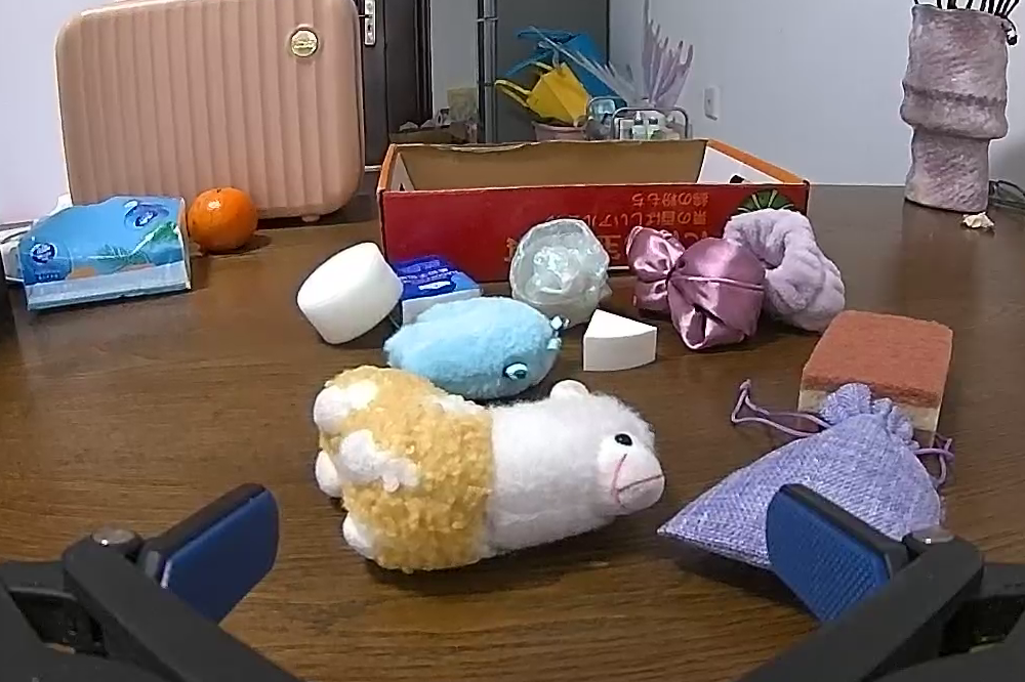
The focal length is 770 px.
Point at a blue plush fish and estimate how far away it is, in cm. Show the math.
Position in the image: (475, 345)
Edges: (384, 348), (559, 348)
Apparent span = 559 - 384 = 175 px
Real span ≈ 9.1 cm
Distance from the camera = focal length · real span / apparent span = 770 · 9.1 / 175 = 40.0 cm
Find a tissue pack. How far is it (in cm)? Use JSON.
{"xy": [121, 244], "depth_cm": 51.5}
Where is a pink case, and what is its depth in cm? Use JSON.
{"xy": [190, 87], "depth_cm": 65.3}
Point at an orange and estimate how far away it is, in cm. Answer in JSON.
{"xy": [223, 212], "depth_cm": 62.9}
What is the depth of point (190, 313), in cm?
50.7
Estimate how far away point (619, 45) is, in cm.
303.2
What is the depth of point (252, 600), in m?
0.245
